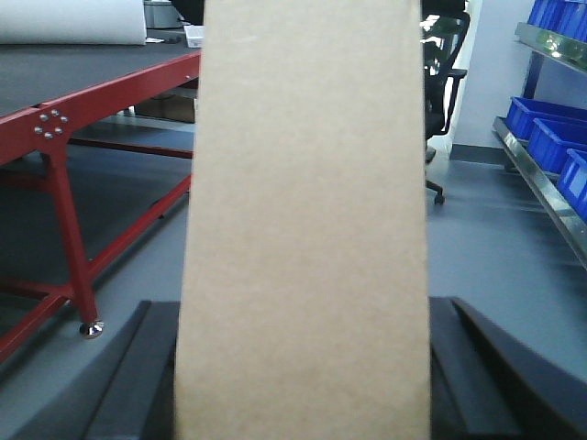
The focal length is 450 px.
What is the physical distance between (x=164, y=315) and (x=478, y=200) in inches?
102.20

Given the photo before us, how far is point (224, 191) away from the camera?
0.277 feet

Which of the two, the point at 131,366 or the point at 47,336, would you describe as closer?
the point at 131,366

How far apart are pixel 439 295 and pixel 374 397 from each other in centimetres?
176.3

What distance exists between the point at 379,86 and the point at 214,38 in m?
0.033

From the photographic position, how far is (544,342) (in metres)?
1.561

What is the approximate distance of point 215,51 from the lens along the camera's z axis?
3.49 inches

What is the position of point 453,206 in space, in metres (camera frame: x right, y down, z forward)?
(0.855, 0.012, 2.402)

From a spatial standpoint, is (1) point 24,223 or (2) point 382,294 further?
(1) point 24,223

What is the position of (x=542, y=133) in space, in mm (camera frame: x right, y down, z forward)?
(1117, -317, 2037)

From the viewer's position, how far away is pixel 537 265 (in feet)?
6.426

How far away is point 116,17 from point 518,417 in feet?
7.321

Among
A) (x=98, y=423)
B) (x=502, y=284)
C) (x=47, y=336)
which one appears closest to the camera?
(x=98, y=423)

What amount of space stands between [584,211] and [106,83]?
5.437 feet

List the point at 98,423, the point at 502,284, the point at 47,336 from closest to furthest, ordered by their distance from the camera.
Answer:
1. the point at 98,423
2. the point at 47,336
3. the point at 502,284

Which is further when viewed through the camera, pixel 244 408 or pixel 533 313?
pixel 533 313

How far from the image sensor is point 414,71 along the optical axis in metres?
0.088

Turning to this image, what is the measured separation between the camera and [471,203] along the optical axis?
244.9 cm

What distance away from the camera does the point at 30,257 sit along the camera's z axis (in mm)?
1918

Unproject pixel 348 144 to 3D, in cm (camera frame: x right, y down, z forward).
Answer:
(1.1, -1.1, 8.5)

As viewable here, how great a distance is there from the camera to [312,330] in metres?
0.081

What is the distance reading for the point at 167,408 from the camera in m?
0.078

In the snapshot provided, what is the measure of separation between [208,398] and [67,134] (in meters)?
1.397
